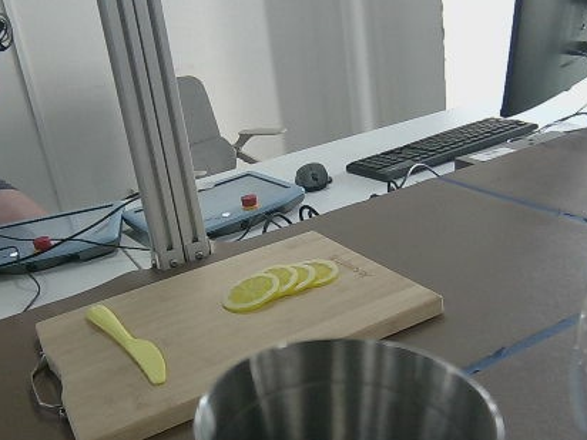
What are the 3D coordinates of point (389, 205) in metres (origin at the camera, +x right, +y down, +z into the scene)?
(0.130, -0.019, 0.897)

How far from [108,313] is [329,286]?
22.1 cm

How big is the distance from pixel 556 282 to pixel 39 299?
0.76 meters

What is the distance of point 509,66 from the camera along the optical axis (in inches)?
42.42

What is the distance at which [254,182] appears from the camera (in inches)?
53.57

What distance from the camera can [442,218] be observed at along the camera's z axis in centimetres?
82.5

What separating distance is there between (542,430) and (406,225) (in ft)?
1.33

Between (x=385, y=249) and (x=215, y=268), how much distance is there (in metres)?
0.19

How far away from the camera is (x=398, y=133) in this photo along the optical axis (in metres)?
1.70

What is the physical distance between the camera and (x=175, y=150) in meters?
0.75

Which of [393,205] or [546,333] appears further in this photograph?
[393,205]

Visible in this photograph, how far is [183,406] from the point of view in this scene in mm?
500

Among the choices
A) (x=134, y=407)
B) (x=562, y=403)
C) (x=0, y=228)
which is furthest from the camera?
(x=0, y=228)

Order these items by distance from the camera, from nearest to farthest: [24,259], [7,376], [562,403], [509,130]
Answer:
1. [562,403]
2. [7,376]
3. [24,259]
4. [509,130]

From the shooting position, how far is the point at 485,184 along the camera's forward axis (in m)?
0.92

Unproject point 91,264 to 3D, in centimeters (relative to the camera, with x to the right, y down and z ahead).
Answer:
(-34.6, 7.6, 113.3)

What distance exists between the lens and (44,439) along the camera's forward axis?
0.51m

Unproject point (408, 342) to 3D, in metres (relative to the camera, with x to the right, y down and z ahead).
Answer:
(0.099, 0.105, 0.565)

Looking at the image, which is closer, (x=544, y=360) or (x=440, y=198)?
(x=544, y=360)

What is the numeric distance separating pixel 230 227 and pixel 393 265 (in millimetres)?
496

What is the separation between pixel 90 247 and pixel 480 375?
81.8 cm

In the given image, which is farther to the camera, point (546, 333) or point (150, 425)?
point (546, 333)

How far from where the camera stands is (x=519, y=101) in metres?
1.12
